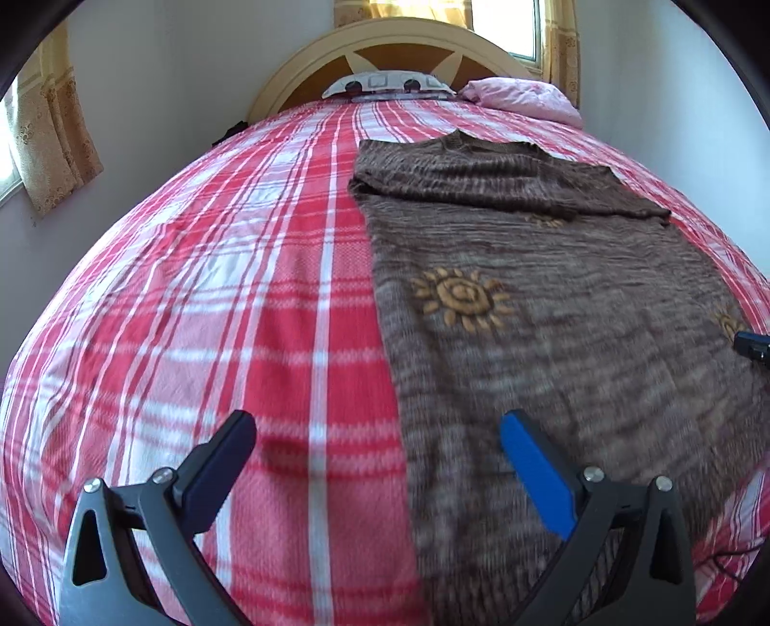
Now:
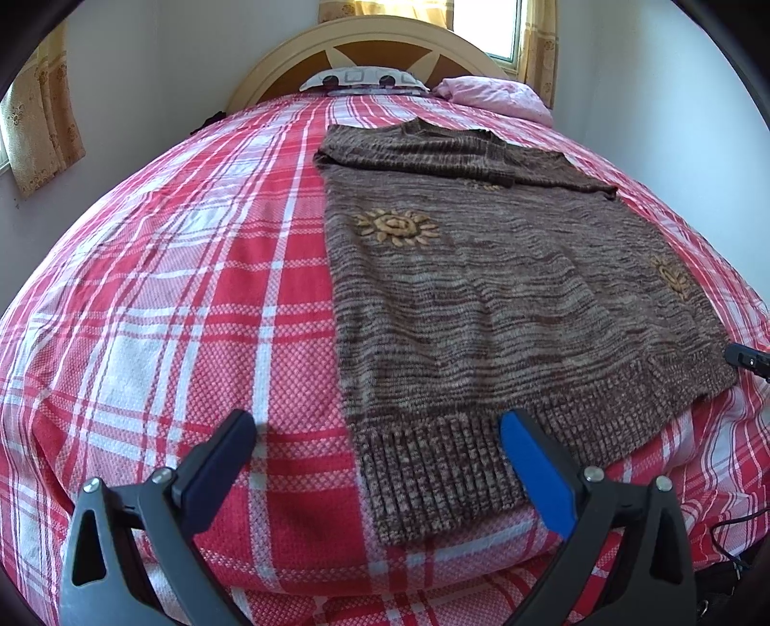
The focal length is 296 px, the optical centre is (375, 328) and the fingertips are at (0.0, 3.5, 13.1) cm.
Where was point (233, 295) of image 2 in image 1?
[268, 405]
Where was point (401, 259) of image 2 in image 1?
[476, 354]
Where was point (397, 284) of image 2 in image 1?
[475, 397]
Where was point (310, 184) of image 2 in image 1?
[347, 221]
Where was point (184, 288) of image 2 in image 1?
[206, 381]
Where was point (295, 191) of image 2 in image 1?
[330, 233]
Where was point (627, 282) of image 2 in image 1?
[697, 348]
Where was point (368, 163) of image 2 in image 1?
[414, 194]
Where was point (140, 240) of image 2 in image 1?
[151, 295]
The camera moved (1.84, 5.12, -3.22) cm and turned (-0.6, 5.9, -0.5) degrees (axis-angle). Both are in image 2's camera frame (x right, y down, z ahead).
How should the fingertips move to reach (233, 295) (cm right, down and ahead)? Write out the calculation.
In image 1: (268, 405)
Lens distortion: small
With the camera's turn undone = (268, 405) rotated by (0.6, -5.9, 0.5) degrees = (232, 404)
Disparity in y = 404 - 295 = 109 px
Pixels from centre = 404 - 328 = 76 px
Depth = (focal length · move down - pixels from centre · move ahead) / disparity = (296 · 5.12 - 76 · (-3.22)) / 109 = (1515.52 - (-244.72)) / 109 = 1760.24 / 109 = 16.1 cm
Right of the camera ≈ -8.5 cm
Down from the camera ≈ -1.9 cm
Offset = (right, down, depth) - fingertips = (-8.5, -1.9, 16.1) - (0.0, 3.5, 13.1) = (-8.5, -5.4, 3.0) cm
If I closed now, would that point be between the fingertips? no
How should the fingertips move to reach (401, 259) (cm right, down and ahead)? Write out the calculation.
In image 1: (476, 354)
Lens distortion: small
With the camera's turn undone = (476, 354) rotated by (0.6, -5.9, 0.5) degrees = (443, 351)
Disparity in y = 351 - 259 = 92 px
Pixels from centre = 351 - 328 = 23 px
Depth = (focal length · move down - pixels from centre · move ahead) / disparity = (296 · 5.12 - 23 · (-3.22)) / 92 = (1515.52 - (-74.06)) / 92 = 1589.58 / 92 = 17.3 cm
Right of the camera = (x - centre x) · depth / focal length = (401 - 375) · 17.3 / 296 = 1.5 cm
Down from the camera = (y - centre y) · depth / focal length = (259 - 328) · 17.3 / 296 = -4.0 cm
Offset = (right, down, depth) - fingertips = (1.5, -4.0, 17.3) - (0.0, 3.5, 13.1) = (1.5, -7.5, 4.2) cm
If I closed now, would that point be between the fingertips? no
